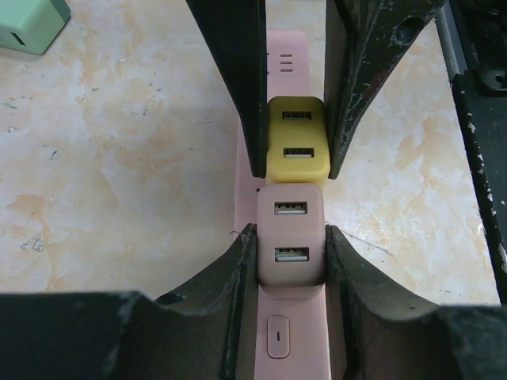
<question>Where does the teal plug seen at x=20, y=24 sit, left or right, with respect to the gripper? Return JSON.</question>
<answer>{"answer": "left"}</answer>
<question>Is the teal plug seen at x=20, y=24 beyond where the jaws end up after a 30 cm advance along their pointing direction? Return JSON.</question>
<answer>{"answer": false}</answer>
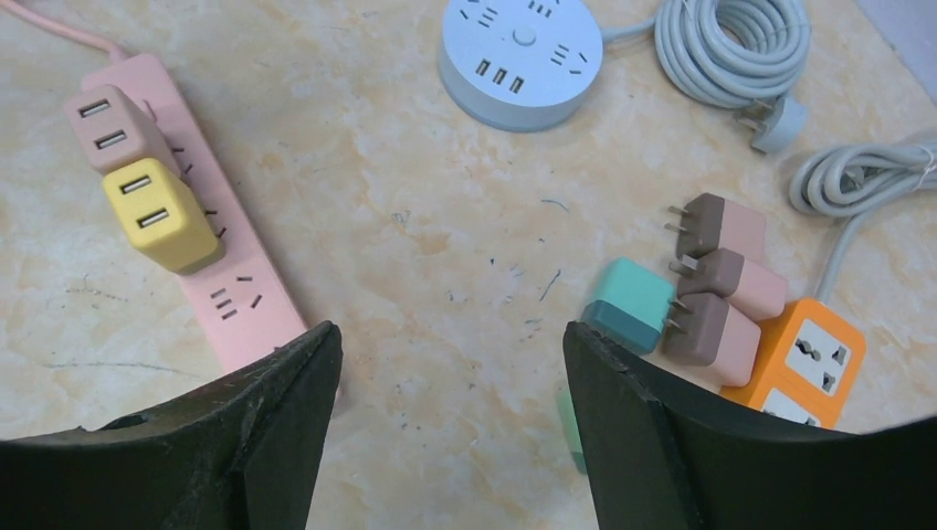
<question>Where does the white power strip seen at x=522, y=44 sit, left or right, with respect to the gripper? Return JSON.</question>
<answer>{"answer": "right"}</answer>
<question>Is the pink power strip seen at x=235, y=292 beyond where the jaws end up after a 10 cm advance along their pointing direction? Return JSON.</question>
<answer>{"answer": false}</answer>
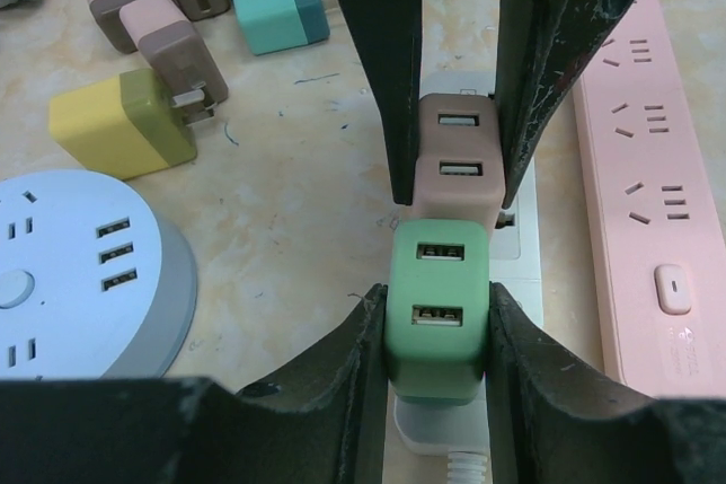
<question>Where does the white power strip seen at x=76, y=273 sit, left or right, with respect to the gripper? Return JSON.</question>
<answer>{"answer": "left"}</answer>
<question>Is the white power strip seen at x=76, y=273 beyond where the jaws end up after a 1 cm advance along their pointing direction? Return JSON.</question>
<answer>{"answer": true}</answer>
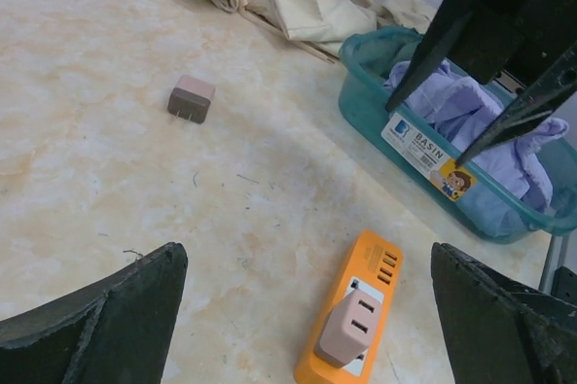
<question>Where does the yellow plug seen at x=370, y=271 sit, left or right, with respect to the gripper? Return JSON.</question>
<answer>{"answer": "right"}</answer>
<question>Is the yellow plug seen at x=370, y=271 beyond where the jaws end up after a 20 cm advance along their pointing direction? Return JSON.</question>
<answer>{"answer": false}</answer>
